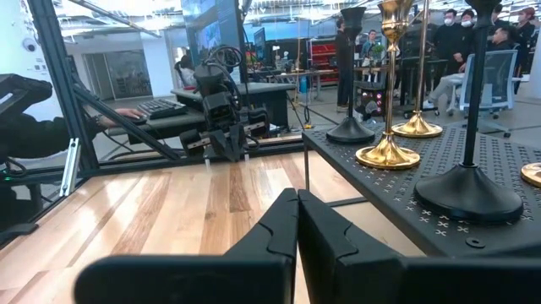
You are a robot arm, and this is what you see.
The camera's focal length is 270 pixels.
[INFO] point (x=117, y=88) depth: 3.83 metres
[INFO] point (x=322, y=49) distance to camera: 4.58 metres
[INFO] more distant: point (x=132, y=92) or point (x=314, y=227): Point (x=132, y=92)
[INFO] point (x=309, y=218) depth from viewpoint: 0.08 metres
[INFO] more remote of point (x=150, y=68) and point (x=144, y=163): Point (x=150, y=68)
